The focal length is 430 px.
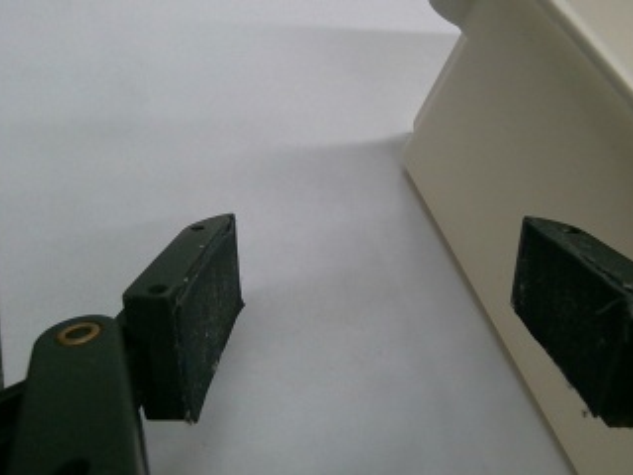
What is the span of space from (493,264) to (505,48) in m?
0.069

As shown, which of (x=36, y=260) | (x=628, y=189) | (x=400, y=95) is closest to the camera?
(x=628, y=189)

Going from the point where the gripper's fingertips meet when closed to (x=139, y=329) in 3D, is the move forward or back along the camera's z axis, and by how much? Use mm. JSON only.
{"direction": "back", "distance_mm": 41}

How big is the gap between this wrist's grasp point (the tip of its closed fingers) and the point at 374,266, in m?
0.044

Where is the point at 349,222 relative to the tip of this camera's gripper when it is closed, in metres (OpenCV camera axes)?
(-0.002, -0.008, 0.049)

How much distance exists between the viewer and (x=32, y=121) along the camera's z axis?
146 millimetres

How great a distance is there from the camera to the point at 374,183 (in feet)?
0.568

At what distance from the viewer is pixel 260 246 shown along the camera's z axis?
5.74 inches

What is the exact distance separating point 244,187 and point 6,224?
0.234ft

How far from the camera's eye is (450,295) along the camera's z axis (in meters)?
0.156

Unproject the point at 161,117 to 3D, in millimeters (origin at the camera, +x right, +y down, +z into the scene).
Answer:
(-57, -44, 161)

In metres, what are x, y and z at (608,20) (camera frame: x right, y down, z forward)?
(0.124, -0.092, 0.175)

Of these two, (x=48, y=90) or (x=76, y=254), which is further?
(x=48, y=90)

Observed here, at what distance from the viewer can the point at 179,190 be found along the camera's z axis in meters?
0.148

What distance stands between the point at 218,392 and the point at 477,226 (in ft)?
0.327

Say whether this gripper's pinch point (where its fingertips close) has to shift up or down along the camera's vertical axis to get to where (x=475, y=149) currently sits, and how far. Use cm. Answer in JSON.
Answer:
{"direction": "up", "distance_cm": 3.1}

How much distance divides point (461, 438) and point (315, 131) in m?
0.125

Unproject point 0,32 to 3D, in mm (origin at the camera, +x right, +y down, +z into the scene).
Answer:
(-115, -75, 160)

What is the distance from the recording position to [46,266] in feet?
0.409

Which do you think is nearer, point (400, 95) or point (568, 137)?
point (568, 137)

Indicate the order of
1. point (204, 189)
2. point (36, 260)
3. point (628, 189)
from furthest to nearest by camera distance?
point (204, 189)
point (36, 260)
point (628, 189)

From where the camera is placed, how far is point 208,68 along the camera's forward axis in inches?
7.09

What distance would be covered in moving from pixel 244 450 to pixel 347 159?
0.367 ft

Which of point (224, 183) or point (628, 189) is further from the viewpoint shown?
point (224, 183)

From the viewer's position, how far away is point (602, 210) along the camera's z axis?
4.21 inches

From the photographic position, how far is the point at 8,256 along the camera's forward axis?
12.3 centimetres

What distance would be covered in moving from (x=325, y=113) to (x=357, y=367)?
10.7 centimetres
